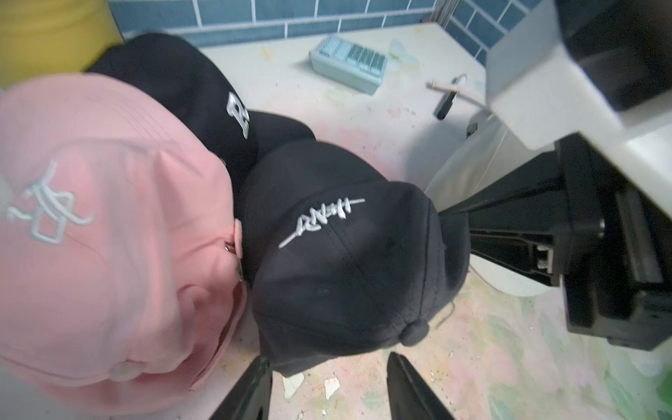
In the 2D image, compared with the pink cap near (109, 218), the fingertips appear lower.
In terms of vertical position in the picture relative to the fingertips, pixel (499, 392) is further down.
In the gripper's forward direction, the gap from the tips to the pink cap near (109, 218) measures 5.8cm.
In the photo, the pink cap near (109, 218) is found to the left of the gripper.
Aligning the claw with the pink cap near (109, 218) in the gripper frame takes 12.4cm to the left and 3.2cm up.
